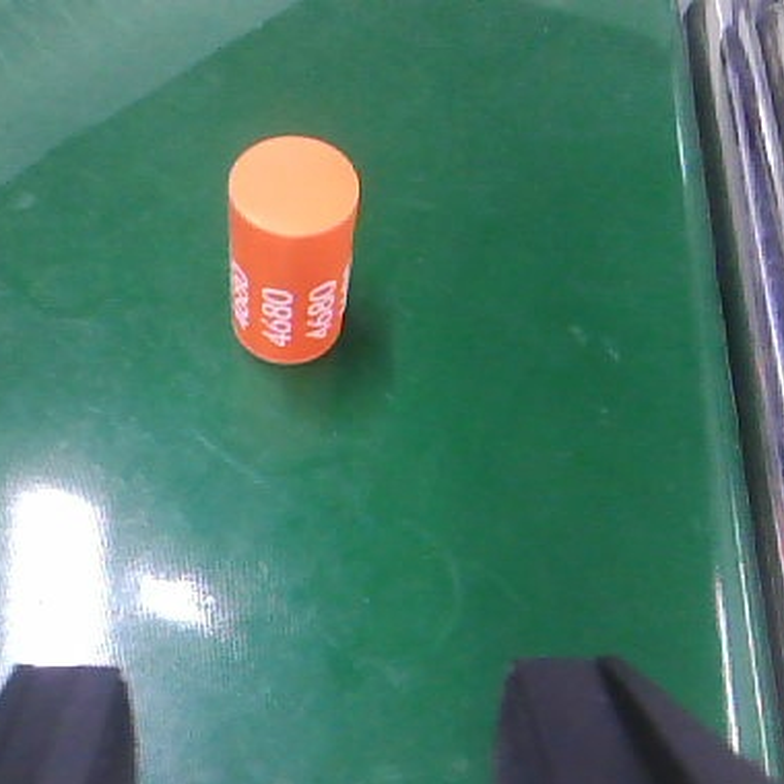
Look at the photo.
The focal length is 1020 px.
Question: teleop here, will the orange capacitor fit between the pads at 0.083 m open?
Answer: Yes

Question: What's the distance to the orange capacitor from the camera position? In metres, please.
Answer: 0.343 m

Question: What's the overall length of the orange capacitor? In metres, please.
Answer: 0.087 m

